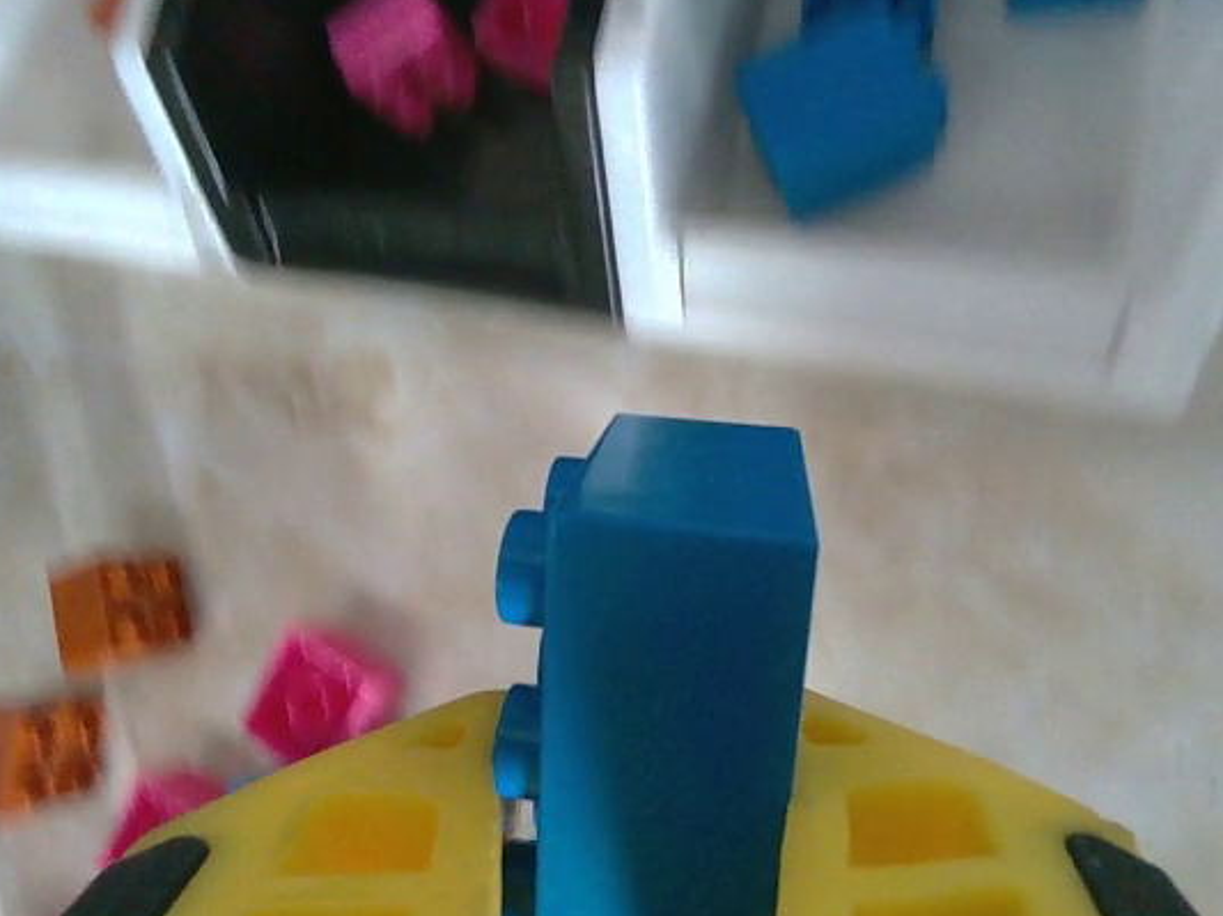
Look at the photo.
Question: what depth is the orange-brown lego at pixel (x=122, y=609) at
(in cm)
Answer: It's 26.4 cm away.

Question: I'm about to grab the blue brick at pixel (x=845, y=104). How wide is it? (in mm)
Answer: I'd say 42 mm.

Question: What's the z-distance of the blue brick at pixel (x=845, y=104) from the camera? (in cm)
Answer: I'd estimate 20.5 cm.

